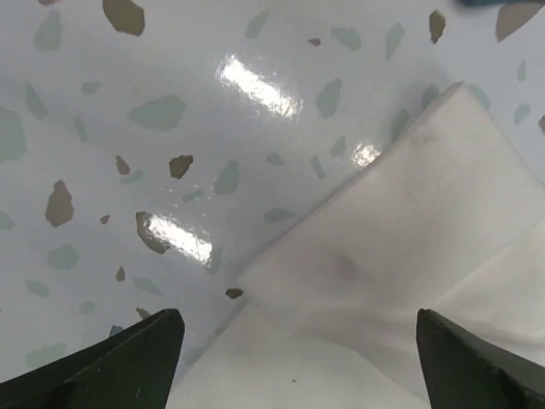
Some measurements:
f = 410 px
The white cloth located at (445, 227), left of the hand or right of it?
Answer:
Right, I think.
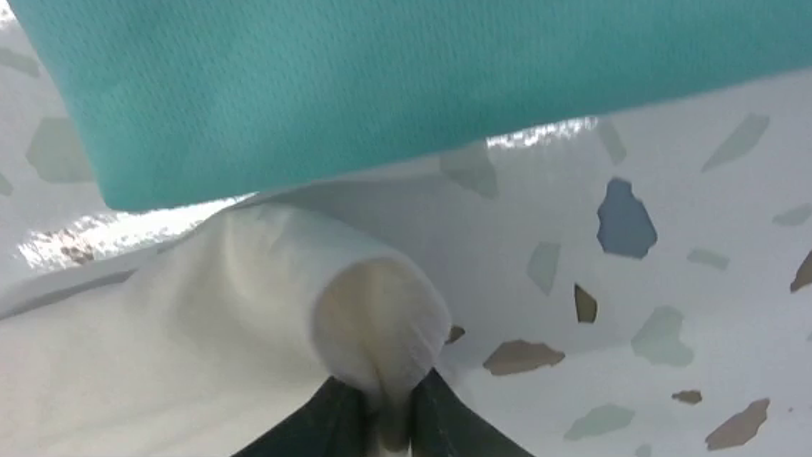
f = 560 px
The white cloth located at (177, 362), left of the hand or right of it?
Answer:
Left, I think.
